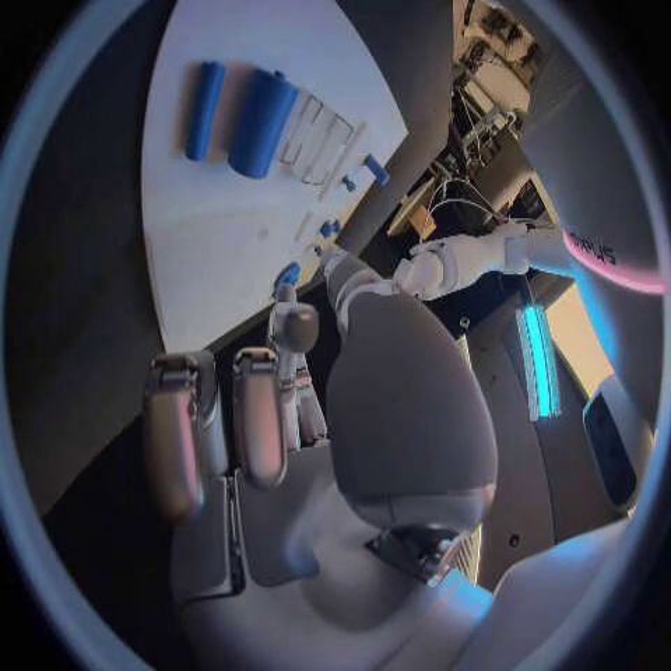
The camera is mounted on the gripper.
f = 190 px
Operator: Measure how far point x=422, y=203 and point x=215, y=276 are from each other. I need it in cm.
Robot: 204.9 centimetres
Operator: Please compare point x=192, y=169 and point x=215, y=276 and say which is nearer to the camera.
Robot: point x=192, y=169
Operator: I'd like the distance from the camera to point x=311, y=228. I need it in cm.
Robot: 30.1 centimetres
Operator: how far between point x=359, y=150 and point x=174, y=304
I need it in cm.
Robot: 28.9 centimetres
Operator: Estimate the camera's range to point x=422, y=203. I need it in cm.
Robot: 162.0 centimetres
